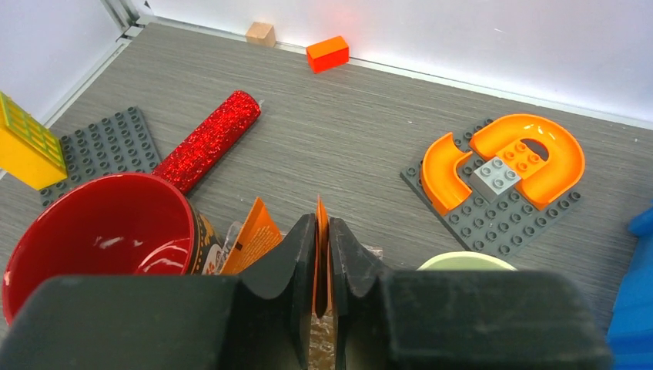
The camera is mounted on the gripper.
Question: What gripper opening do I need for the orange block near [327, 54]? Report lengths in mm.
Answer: 34 mm

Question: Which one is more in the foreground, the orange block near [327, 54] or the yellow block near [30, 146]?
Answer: The yellow block

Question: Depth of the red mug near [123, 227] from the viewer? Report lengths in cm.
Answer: 24.2 cm

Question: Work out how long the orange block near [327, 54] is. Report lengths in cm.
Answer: 5.4 cm

